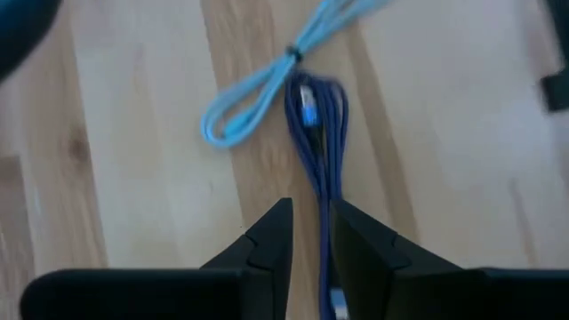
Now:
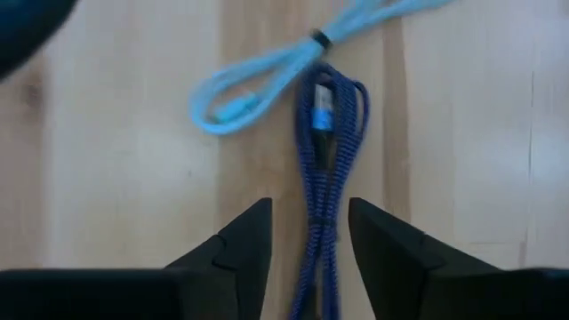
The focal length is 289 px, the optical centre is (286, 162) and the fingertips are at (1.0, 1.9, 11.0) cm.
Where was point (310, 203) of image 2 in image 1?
[318, 191]
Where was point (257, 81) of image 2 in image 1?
[252, 98]
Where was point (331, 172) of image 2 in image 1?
[327, 160]
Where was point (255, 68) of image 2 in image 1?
[248, 85]
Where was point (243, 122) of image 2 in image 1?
[246, 132]
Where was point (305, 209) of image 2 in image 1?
[315, 204]
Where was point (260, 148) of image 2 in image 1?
[265, 152]
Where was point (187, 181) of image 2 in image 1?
[210, 194]
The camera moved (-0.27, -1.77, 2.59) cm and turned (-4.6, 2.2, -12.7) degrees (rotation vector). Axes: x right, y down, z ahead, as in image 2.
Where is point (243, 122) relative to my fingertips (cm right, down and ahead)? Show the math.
In image 1: (246, 132)
Lens distortion: small
Corrected for the turn = (246, 132) rotated by (4.6, -2.2, 12.7) degrees = (244, 99)
Shift in y = 99 - 122 = -23 px
Pixels from centre = 99 - 162 = -63 px
Depth = (focal length * move down - pixels from centre * move ahead) / shift = (289 * (-1.77) - (-63) * 2.59) / (-23) = (-511.53 - (-163.17)) / (-23) = -348.36 / (-23) = 15.1 cm
Right of the camera = (x - centre x) * depth / focal length = (243 - 286) * 15.1 / 289 = -2.2 cm
Down from the camera = (y - centre y) * depth / focal length = (122 - 162) * 15.1 / 289 = -2.1 cm
Offset = (right, down, depth) - fingertips = (-2.2, -2.1, 15.1) - (1.0, 1.9, 11.0) = (-3.2, -4.0, 4.1) cm
Between the fingers? no
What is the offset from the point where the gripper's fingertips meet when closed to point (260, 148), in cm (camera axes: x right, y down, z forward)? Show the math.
In image 1: (265, 152)
Lens distortion: small
Corrected for the turn = (265, 152) rotated by (4.6, -2.2, 12.7) degrees = (259, 123)
Shift in y = 123 - 148 = -25 px
Pixels from centre = 123 - 162 = -39 px
Depth = (focal length * move down - pixels from centre * move ahead) / shift = (289 * (-1.77) - (-39) * 2.59) / (-25) = (-511.53 - (-101.01)) / (-25) = -410.52 / (-25) = 16.4 cm
Right of the camera = (x - centre x) * depth / focal length = (260 - 286) * 16.4 / 289 = -1.5 cm
Down from the camera = (y - centre y) * depth / focal length = (148 - 162) * 16.4 / 289 = -0.8 cm
Offset = (right, down, depth) - fingertips = (-1.5, -0.8, 16.4) - (1.0, 1.9, 11.0) = (-2.5, -2.7, 5.4) cm
Between the fingers? no
